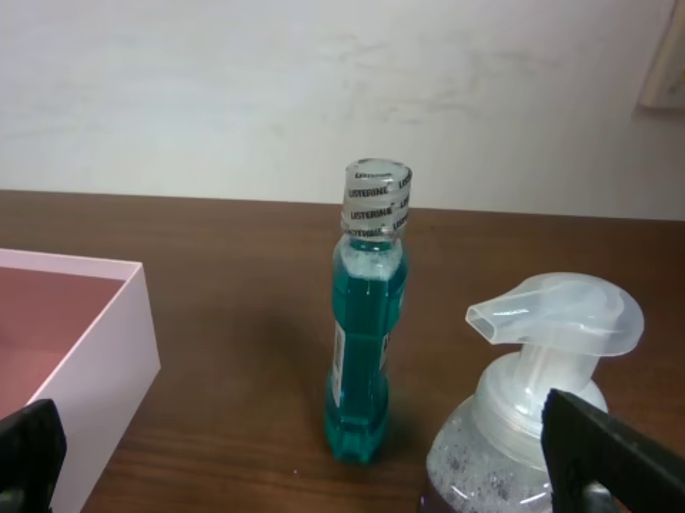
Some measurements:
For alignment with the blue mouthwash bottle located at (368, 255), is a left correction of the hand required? No.
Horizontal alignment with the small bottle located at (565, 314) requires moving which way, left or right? Right.
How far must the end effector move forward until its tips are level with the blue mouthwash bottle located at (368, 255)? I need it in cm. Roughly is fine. 12 centimeters.
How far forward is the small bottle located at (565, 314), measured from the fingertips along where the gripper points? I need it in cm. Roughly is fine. 5 centimeters.
